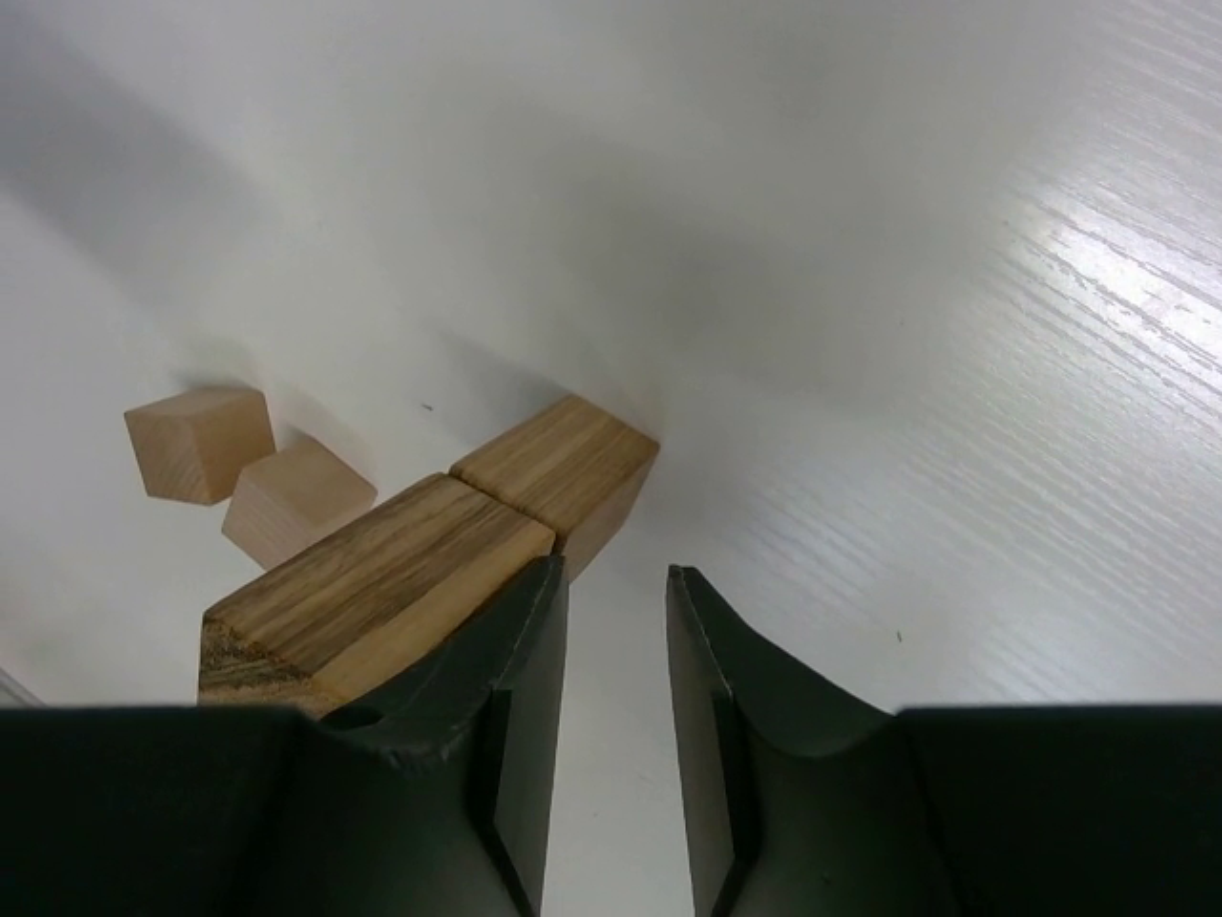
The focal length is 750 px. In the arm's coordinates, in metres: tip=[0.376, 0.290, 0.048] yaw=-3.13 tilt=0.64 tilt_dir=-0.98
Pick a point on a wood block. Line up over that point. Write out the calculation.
Wood block: pixel (197, 438)
Going straight down, the gripper lands at: (698, 479)
Error right in the image ~ -0.152 m
Error up in the image ~ 0.004 m
Image right, in the arm's axes = (cos(yaw), sin(yaw)) = (cos(-3.13), sin(-3.13)) = (-1.000, -0.012)
Image up, in the arm's axes = (-sin(yaw), cos(yaw)) = (0.012, -1.000)
Move = error right * image right + error up * image up = -0.152 * (-1.000, -0.012) + 0.004 * (0.012, -1.000) = (0.152, -0.002) m
Target = tip + move = (0.376, 0.290) + (0.152, -0.002) = (0.528, 0.288) m
Length of the move = sqrt(0.152**2 + (-0.002)**2) = 0.152 m
Lined up before the move (within 0.02 m)? 0.152 >= 0.02, so no
